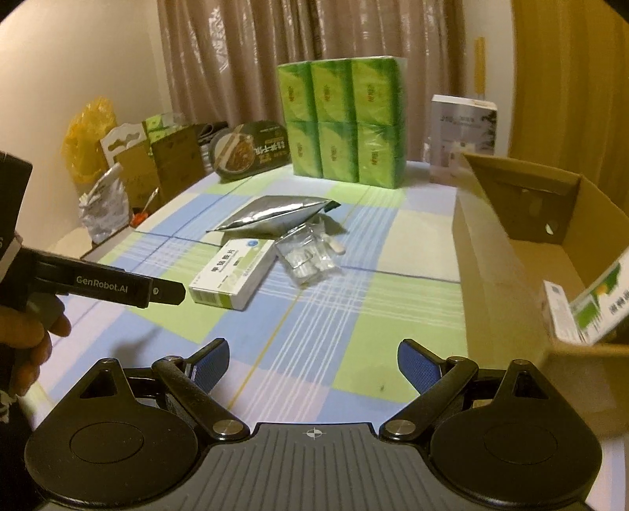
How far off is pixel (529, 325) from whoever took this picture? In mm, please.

about 124 millimetres

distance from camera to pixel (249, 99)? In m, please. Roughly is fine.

about 1.49 metres

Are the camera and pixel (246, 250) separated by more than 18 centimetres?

yes

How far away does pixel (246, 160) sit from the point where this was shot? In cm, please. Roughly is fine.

about 66 centimetres

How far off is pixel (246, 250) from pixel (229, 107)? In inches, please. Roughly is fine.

about 61 inches

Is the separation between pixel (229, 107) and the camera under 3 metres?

yes

